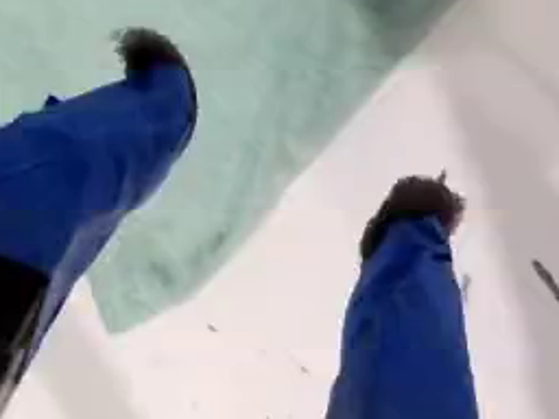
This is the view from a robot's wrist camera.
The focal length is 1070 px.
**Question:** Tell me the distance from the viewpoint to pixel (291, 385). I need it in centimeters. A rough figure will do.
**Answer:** 34 cm

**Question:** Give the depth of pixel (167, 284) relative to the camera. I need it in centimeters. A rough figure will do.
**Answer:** 35 cm

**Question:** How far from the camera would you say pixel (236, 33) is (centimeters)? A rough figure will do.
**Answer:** 31 cm

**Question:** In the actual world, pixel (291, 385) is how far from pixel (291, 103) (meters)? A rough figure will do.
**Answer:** 0.09 m

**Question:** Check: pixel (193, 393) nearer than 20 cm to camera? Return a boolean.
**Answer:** False

